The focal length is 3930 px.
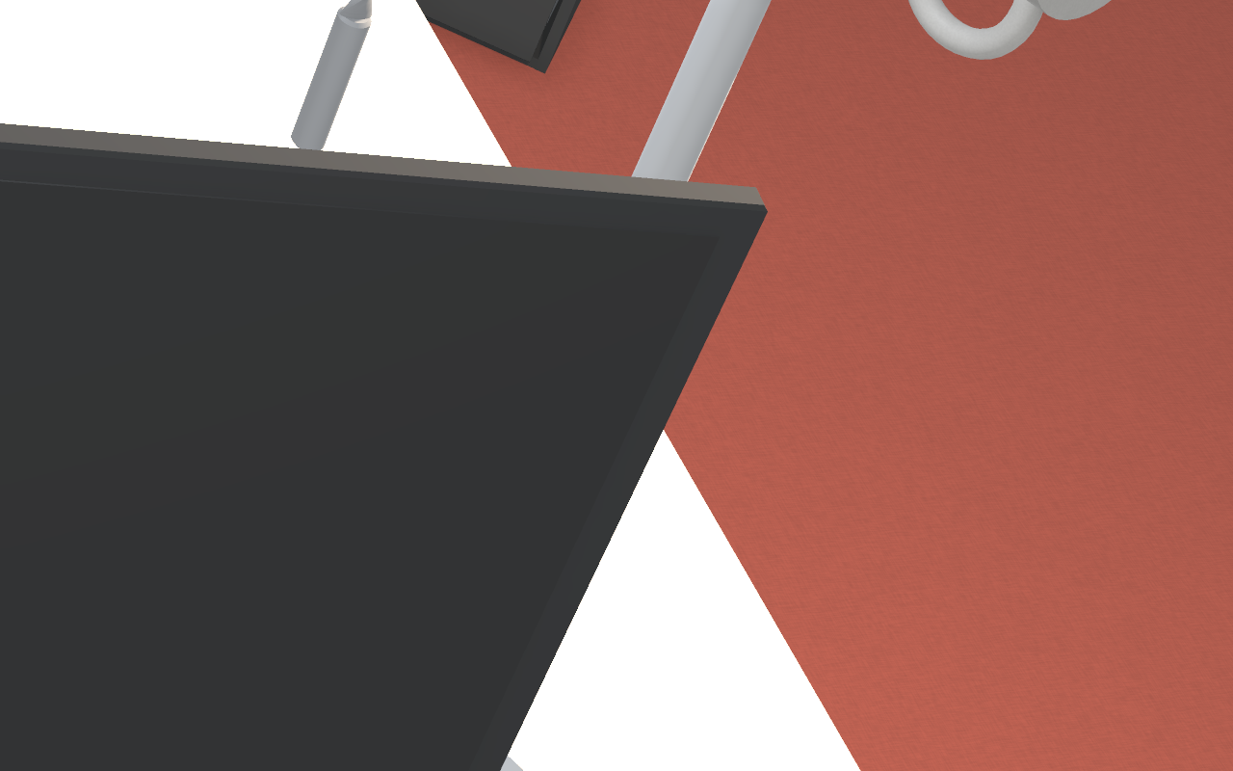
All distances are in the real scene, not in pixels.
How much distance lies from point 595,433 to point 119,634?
0.119 metres

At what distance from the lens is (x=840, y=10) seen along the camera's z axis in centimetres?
361.1

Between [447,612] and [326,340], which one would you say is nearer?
[326,340]

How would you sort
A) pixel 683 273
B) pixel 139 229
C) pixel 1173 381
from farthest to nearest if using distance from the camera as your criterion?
pixel 1173 381
pixel 683 273
pixel 139 229

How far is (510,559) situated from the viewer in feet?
3.030

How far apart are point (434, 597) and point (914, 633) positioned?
207.6cm

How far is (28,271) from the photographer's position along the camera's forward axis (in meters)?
0.816

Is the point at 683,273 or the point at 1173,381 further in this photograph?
the point at 1173,381

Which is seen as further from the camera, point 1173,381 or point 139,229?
point 1173,381

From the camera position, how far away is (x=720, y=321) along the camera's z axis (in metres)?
3.189

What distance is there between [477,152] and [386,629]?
737 millimetres

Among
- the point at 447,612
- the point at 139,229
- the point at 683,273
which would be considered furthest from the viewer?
the point at 447,612

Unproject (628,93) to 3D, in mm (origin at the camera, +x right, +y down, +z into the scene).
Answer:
(10, -251, 3388)

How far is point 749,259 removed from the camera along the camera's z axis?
3267 millimetres

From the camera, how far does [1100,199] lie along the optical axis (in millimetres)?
3524

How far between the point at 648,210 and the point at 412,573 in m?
0.115

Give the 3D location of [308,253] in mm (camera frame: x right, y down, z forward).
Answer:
(-65, -28, 836)

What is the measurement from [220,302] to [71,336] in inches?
1.27

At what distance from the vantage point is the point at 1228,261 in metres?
3.521

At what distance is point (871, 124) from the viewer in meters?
3.485

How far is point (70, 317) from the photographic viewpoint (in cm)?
82.8

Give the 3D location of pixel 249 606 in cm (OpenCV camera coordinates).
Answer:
(-8.5, 5.1, 90.8)

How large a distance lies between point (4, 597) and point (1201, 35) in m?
3.033
